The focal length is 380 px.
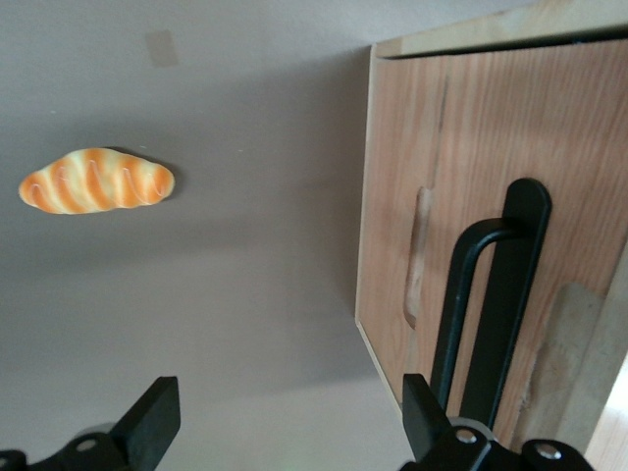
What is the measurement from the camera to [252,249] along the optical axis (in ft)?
1.468

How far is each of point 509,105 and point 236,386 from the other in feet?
1.556

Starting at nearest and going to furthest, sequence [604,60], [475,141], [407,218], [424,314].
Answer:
[604,60] < [475,141] < [424,314] < [407,218]

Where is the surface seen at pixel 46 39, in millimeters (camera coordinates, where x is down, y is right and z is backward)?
(-178, -239, -335)

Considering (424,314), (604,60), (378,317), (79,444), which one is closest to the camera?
(79,444)

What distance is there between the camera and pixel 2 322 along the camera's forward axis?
42.9cm

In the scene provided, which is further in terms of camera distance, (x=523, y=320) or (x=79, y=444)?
(x=523, y=320)

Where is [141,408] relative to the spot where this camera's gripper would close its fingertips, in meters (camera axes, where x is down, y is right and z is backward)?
(0.001, -0.044, 0.043)

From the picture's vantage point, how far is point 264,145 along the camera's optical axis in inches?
15.88

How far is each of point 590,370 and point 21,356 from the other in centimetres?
55.6

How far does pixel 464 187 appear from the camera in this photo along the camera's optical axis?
238 millimetres

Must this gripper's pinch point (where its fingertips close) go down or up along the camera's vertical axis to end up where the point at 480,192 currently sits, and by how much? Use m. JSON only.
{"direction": "up", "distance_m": 0.081}

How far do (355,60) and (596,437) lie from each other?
36.0 centimetres

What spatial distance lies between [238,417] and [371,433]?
0.215m

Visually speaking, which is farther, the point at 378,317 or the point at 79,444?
the point at 378,317

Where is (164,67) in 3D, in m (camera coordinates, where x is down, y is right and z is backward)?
(-0.165, -0.145, -0.359)

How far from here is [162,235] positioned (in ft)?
1.386

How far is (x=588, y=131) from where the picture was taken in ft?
0.492

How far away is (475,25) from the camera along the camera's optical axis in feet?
0.701

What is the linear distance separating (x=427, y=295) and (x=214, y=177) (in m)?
0.251

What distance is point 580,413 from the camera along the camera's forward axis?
16.0 cm

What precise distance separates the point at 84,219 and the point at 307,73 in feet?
0.915

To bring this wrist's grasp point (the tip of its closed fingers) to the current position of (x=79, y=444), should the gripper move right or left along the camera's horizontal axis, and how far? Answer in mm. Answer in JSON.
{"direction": "left", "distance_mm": 50}

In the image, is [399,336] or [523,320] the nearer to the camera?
[523,320]

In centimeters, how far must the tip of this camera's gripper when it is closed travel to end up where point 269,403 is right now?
42.7

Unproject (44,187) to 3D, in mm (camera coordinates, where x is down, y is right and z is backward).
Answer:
(-50, -254, -353)

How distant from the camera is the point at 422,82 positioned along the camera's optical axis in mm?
285
